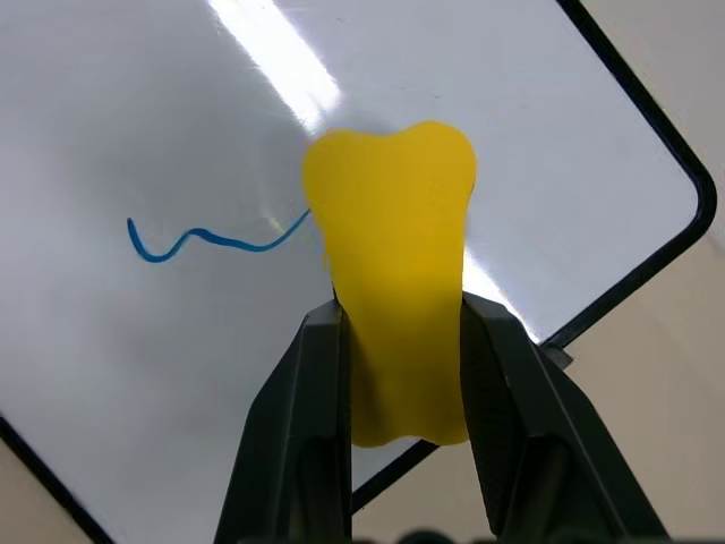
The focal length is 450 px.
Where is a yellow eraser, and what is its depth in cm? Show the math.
Pixel: (386, 195)
Opposite edges: (388, 134), (393, 438)
Apparent size = √((393 − 388)² + (438 − 134)²) = 304 px
Real size ≈ 6.4 cm
Distance from the camera = focal length × real size / apparent size = 450 × 6.4 / 304 = 9.5 cm
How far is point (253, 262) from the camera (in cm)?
13.0
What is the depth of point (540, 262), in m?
0.123
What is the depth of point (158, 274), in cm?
12.7
